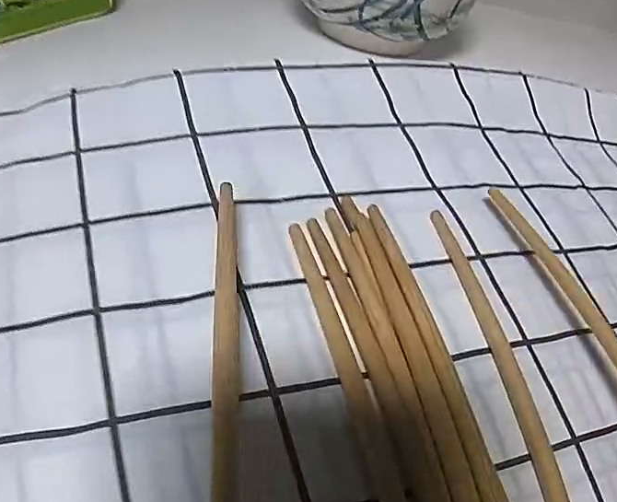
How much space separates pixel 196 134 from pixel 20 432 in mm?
138

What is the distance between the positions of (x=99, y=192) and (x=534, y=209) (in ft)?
0.601

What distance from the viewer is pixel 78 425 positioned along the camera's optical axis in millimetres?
141

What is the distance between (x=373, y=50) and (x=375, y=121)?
8.7cm

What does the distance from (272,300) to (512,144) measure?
0.542ft

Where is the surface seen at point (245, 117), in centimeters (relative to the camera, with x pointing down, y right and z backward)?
(-5.8, -2.5, -23.7)

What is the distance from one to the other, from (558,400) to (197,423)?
12.1 cm

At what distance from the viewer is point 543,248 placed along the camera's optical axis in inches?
8.59

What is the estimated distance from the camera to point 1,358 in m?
0.150

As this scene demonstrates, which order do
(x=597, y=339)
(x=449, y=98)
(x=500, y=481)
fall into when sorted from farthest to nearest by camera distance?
(x=449, y=98) > (x=597, y=339) > (x=500, y=481)

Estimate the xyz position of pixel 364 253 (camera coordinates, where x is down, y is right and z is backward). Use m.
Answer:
(0.001, 0.020, -0.200)

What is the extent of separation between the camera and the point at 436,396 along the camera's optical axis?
0.164 metres

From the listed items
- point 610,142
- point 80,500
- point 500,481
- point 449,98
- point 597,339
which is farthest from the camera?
point 610,142

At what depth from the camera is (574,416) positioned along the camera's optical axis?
172 mm

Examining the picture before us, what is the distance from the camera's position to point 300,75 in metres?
0.258

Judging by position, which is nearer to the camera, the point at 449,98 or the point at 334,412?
the point at 334,412

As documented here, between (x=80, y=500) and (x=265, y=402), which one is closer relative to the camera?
(x=80, y=500)

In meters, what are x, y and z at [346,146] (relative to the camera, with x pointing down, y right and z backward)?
(-0.045, 0.017, -0.241)

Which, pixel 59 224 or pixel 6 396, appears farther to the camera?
pixel 59 224

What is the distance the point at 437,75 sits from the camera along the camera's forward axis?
0.280 meters

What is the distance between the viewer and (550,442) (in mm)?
164

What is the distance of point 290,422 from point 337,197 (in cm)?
9.8

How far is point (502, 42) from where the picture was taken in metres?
0.384
